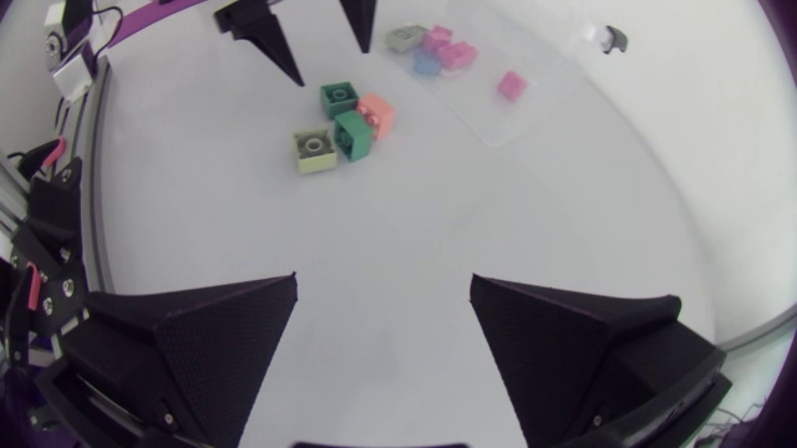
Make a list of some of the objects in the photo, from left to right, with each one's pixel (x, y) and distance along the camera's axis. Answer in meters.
1. green toy brick: [314, 149], 0.222 m
2. green toy brick: [341, 97], 0.261 m
3. green toy brick: [353, 135], 0.223 m
4. pink toy brick: [377, 113], 0.241 m
5. green toy brick: [401, 40], 0.324 m
6. blue toy brick: [426, 64], 0.315 m
7. clear plastic container: [544, 42], 0.163 m

